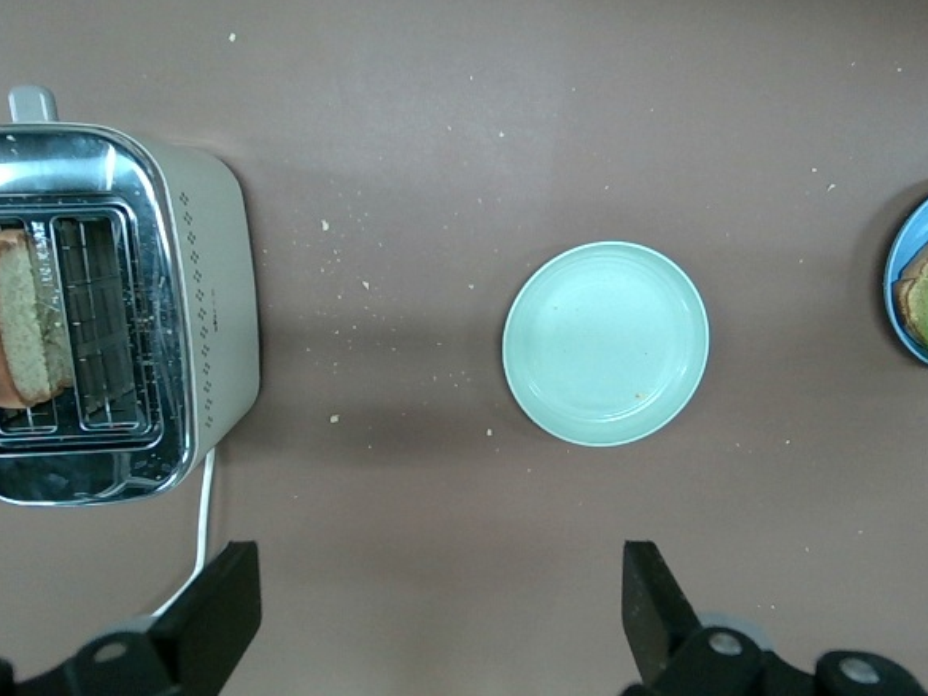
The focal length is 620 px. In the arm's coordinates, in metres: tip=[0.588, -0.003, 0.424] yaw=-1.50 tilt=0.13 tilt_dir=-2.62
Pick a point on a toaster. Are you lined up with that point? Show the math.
Toaster: at (135, 223)
Where the gripper would land: (445, 295)
Error right in the picture ≈ -0.190 m
Error up in the picture ≈ 0.083 m
Picture right, in the arm's axes = (cos(yaw), sin(yaw)) = (cos(-1.50), sin(-1.50)) = (0.071, -0.997)
Picture up, in the arm's axes = (-sin(yaw), cos(yaw)) = (0.997, 0.071)
Move = error right × picture right + error up × picture up = -0.190 × (0.071, -0.997) + 0.083 × (0.997, 0.071) = (0.069, 0.195) m
New position = tip + move = (0.588, -0.003) + (0.069, 0.195) = (0.657, 0.192) m
Distance to move = √(0.069² + 0.195²) = 0.207 m
Lined up (within 0.02 m)? 0.207 ≥ 0.02, so no
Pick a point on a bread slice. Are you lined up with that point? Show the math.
Bread slice: at (19, 353)
Where the gripper would land: (445, 295)
Error right in the picture ≈ -0.247 m
Error up in the picture ≈ 0.010 m, ignoring height (the point only appears below the landing spot because of the viewpoint)
Picture right, in the arm's axes = (cos(yaw), sin(yaw)) = (cos(-1.50), sin(-1.50)) = (0.071, -0.997)
Picture up, in the arm's axes = (-sin(yaw), cos(yaw)) = (0.997, 0.071)
Move = error right × picture right + error up × picture up = -0.247 × (0.071, -0.997) + 0.010 × (0.997, 0.071) = (-0.008, 0.247) m
New position = tip + move = (0.588, -0.003) + (-0.008, 0.247) = (0.580, 0.244) m
Distance to move = √((-0.008)² + 0.247²) = 0.247 m
Lined up (within 0.02 m)? 0.247 ≥ 0.02, so no
